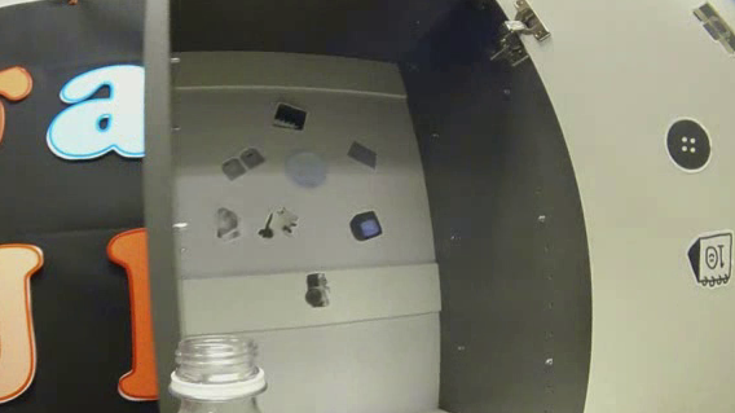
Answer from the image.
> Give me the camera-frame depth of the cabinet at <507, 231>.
19.2 in, roughly.
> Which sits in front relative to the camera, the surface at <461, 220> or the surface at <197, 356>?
The surface at <197, 356> is closer.
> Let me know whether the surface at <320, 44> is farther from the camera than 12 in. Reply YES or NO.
YES
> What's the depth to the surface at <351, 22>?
20.6 in or so.
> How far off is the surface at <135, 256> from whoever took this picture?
I'd say 22.4 in.
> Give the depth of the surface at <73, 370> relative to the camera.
Around 18.4 in.
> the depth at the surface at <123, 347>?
20.2 in, roughly.
